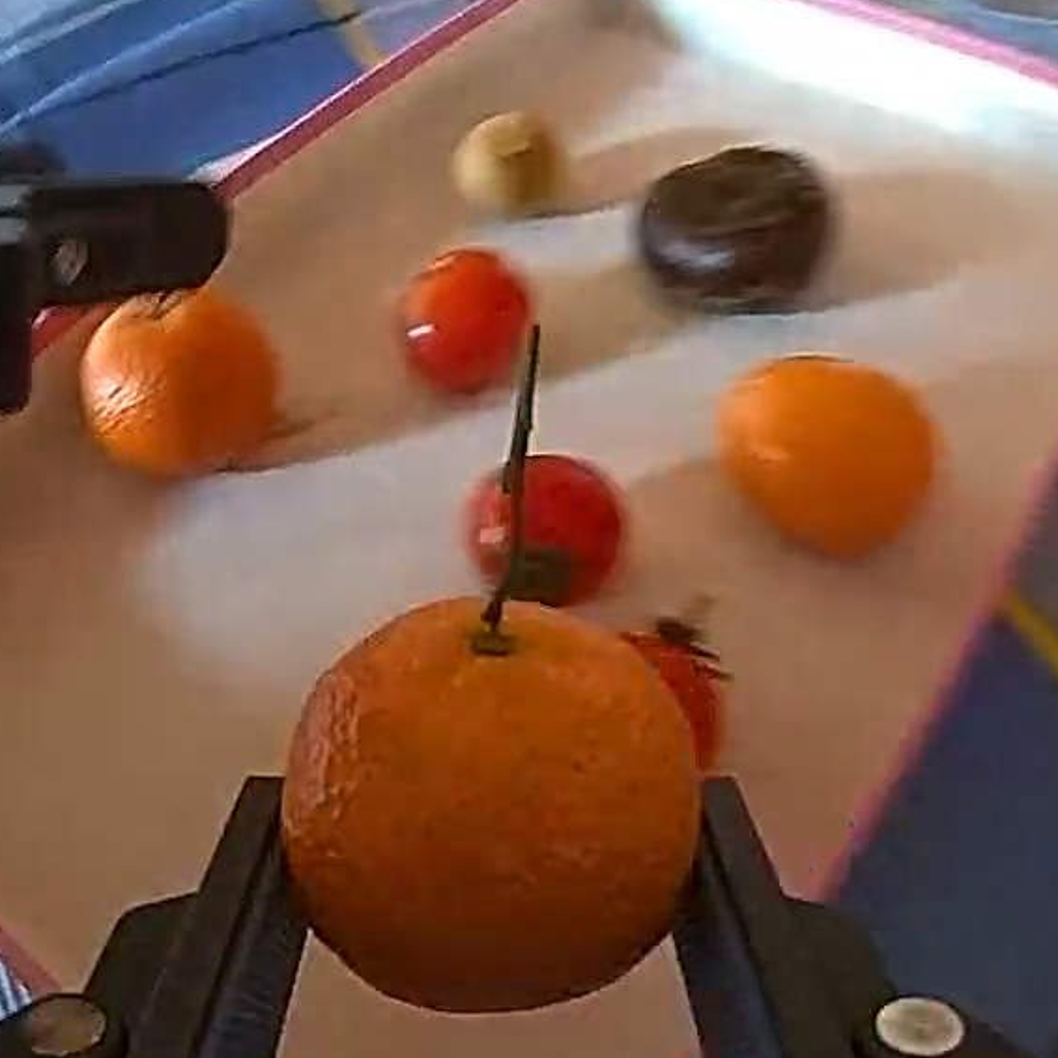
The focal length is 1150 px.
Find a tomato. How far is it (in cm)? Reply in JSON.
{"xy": [464, 314], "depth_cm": 23.3}
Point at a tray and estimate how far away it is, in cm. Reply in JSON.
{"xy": [47, 660], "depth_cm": 21.2}
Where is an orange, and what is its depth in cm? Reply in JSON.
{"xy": [485, 819], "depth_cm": 9.5}
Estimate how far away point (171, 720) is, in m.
0.201
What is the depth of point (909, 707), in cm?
18.5
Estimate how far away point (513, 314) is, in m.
0.237
